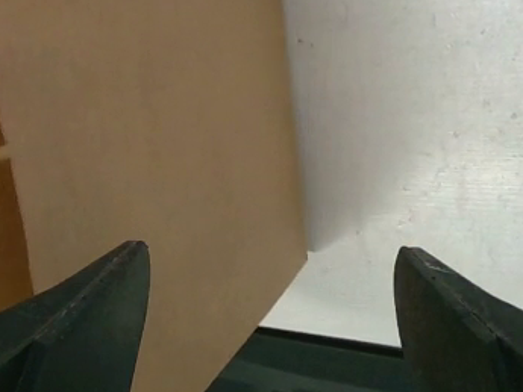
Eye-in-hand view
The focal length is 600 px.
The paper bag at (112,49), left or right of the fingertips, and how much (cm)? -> left: 7.4 cm
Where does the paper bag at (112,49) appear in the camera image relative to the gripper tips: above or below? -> above
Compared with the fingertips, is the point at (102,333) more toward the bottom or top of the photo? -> bottom
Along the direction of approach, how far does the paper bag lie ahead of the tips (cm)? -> around 14.1 cm
